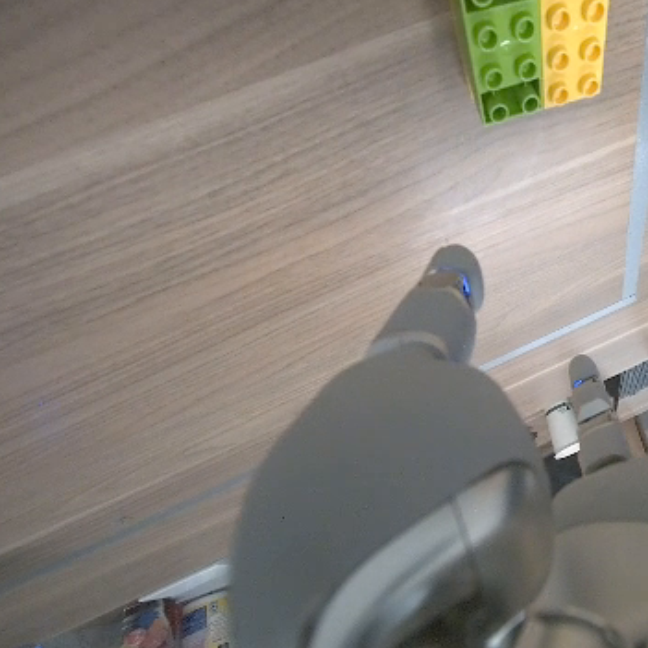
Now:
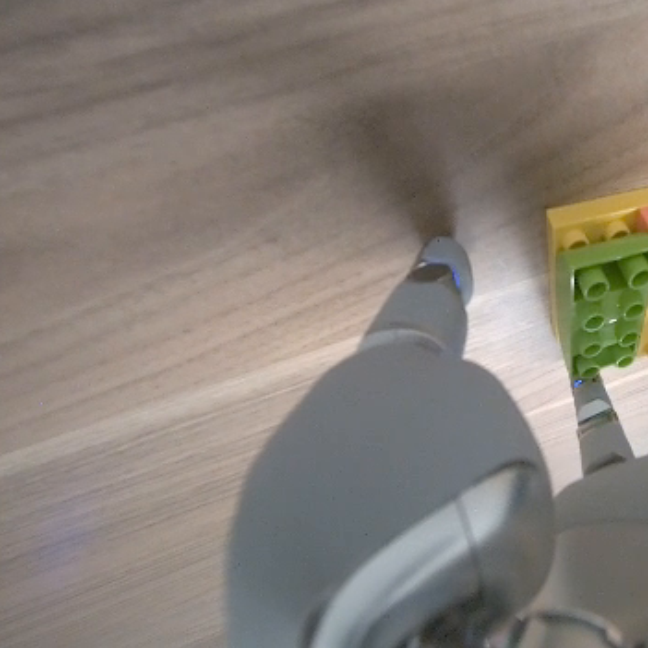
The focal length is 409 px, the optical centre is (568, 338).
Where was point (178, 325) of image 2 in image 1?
[92, 37]
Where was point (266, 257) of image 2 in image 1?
out of view
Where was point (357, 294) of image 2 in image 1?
[263, 16]
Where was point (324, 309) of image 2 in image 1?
[234, 33]
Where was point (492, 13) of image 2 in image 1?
out of view
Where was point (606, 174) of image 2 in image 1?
out of view
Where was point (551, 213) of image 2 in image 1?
out of view
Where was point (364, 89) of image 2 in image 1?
out of view
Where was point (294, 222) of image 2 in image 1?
out of view
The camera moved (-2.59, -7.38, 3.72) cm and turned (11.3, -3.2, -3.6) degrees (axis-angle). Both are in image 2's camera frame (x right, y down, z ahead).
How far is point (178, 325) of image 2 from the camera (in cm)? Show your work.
In image 1: (92, 37)
Lens distortion: small, but non-square pixels can throw off triangulation
Depth ≈ 13.7 cm
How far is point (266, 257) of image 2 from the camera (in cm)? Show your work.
In image 1: out of view, so can't triangulate
Depth ≈ 12.9 cm
